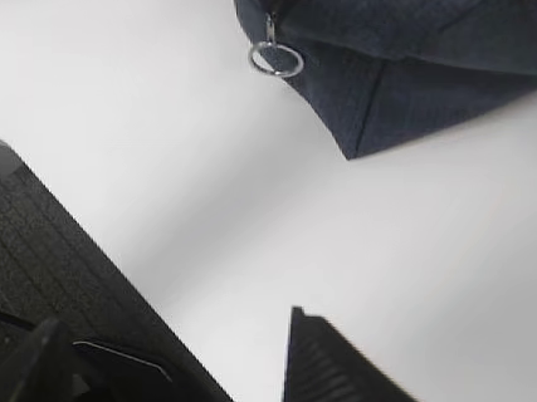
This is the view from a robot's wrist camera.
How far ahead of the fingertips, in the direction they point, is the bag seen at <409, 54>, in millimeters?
175

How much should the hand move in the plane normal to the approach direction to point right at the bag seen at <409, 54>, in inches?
right 4.1 / up 1.2

